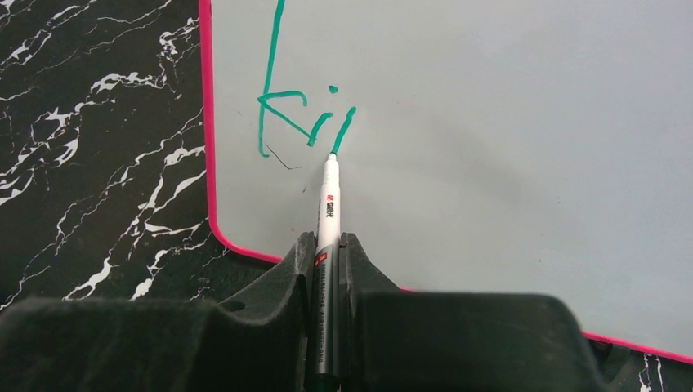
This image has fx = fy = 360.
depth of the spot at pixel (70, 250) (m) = 0.266
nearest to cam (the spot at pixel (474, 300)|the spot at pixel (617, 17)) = spot at pixel (474, 300)
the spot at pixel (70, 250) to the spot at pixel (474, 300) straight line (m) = 0.322
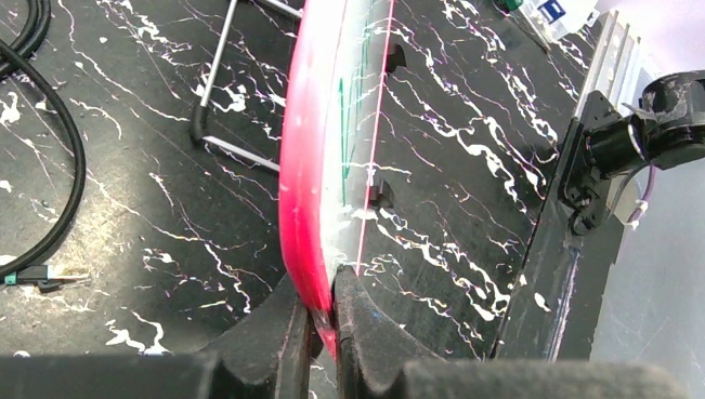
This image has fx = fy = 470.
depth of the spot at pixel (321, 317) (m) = 0.111
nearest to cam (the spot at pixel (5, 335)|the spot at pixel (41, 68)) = spot at pixel (5, 335)
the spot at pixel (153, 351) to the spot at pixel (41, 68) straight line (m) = 0.197
